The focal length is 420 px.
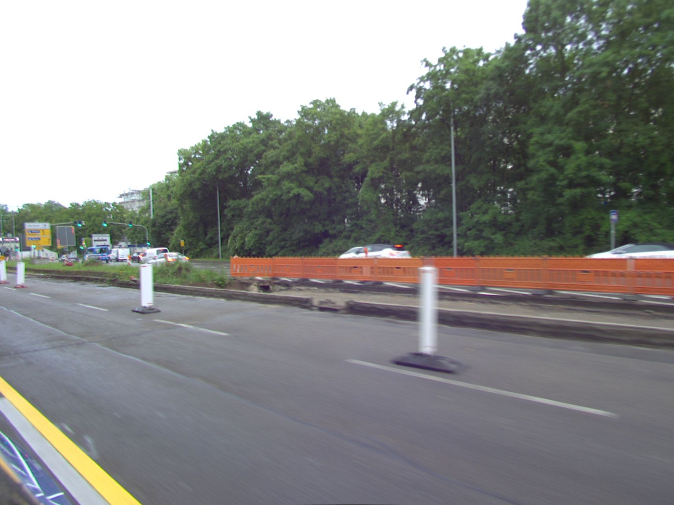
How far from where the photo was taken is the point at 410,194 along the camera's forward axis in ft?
131

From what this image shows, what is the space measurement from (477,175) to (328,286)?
684 inches

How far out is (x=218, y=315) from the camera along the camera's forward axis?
35.0 feet

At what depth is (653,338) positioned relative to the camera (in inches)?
257

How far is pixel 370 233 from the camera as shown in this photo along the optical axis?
35.6 m

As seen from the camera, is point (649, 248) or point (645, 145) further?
point (645, 145)

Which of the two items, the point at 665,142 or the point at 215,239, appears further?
the point at 215,239

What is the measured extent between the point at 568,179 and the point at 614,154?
5.74 metres

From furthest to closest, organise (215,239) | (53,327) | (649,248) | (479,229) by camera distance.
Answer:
1. (215,239)
2. (479,229)
3. (649,248)
4. (53,327)

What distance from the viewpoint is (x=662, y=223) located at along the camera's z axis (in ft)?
68.4

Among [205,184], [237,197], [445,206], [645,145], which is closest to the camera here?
[645,145]

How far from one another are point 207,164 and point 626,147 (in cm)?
4388

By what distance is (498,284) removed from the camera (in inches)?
522

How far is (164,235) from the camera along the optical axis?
72.8 m

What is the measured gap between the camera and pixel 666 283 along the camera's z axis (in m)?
10.1

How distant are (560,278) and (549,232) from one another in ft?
50.8

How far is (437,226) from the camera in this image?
30.9 meters

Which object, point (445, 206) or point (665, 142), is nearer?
point (665, 142)

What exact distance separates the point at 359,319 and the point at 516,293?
5.63 m

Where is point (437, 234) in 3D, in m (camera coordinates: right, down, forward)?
(7.51, -1.35, 31.19)

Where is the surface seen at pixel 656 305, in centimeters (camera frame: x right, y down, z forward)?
(741, 120, 946)

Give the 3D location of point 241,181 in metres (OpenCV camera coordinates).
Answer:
(-12.09, -8.77, 53.64)

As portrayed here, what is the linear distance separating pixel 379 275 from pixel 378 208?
1843 cm
